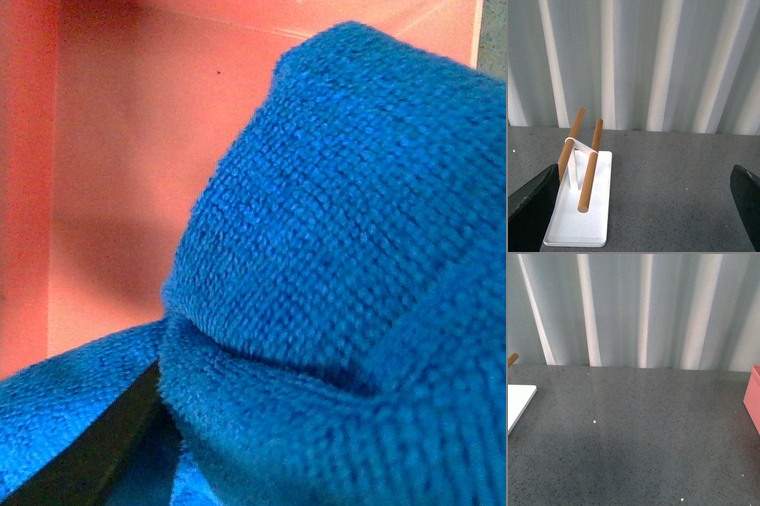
**Question:** which way to nudge the arm for the white rack at pixel (582, 210), left or right
**Answer:** left

**Question:** Would the hand remain short of the white rack at pixel (582, 210) following a 8 cm forward move along its axis? Return a boolean.
**Answer:** true

**Question:** In the image, to point at the white rack at pixel (582, 210), up or down for the end effector?
**Answer:** down

